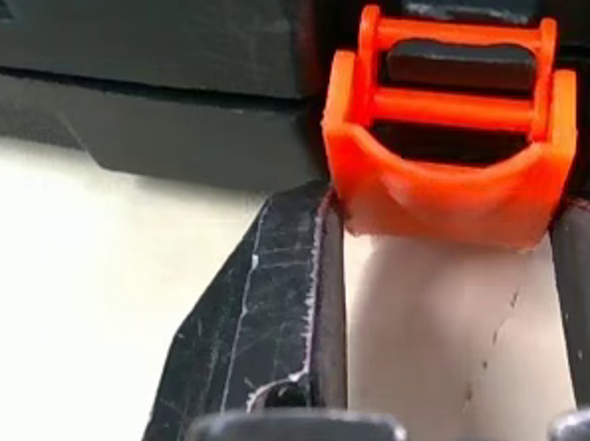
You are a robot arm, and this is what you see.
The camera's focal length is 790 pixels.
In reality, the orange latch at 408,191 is 0.027 m wide.
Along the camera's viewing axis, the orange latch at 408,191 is 0.089 m out.
